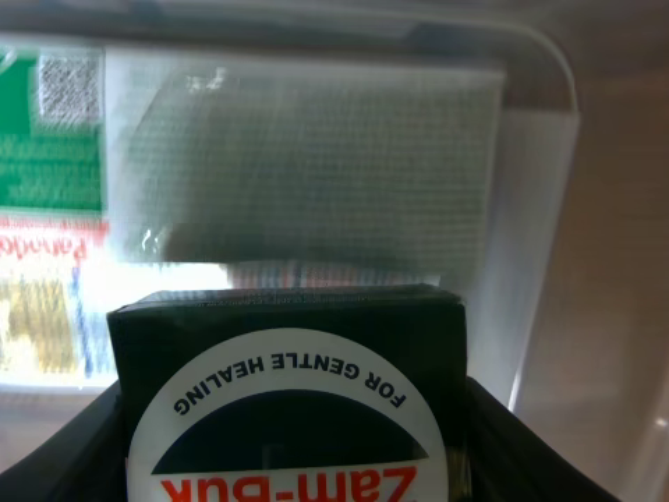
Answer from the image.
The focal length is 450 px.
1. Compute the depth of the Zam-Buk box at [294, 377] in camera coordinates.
7.0 cm.
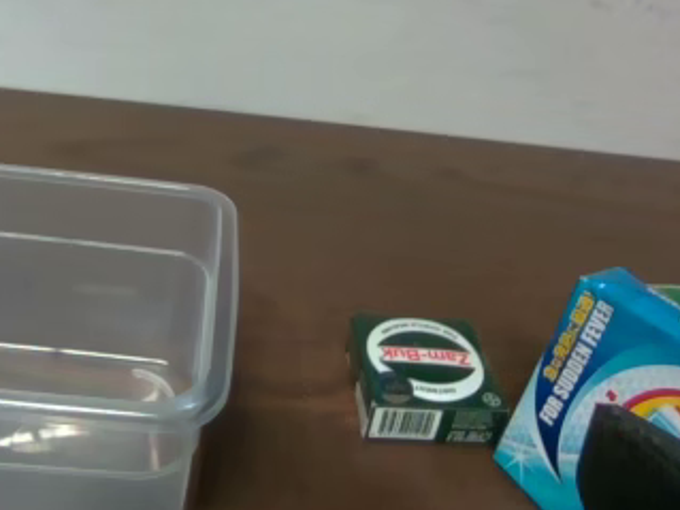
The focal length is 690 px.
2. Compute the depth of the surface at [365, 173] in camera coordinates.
54.5 cm.
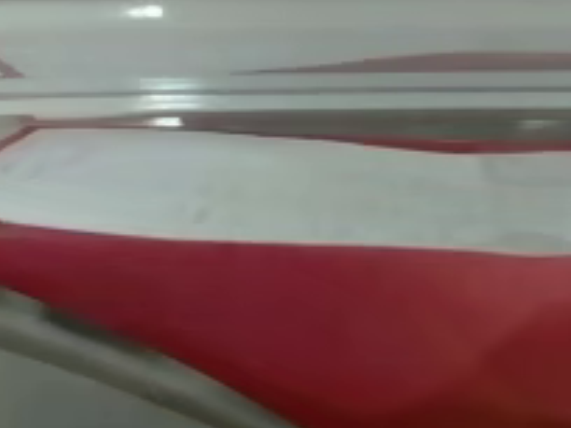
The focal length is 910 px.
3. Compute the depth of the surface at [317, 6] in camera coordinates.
13.8 cm.
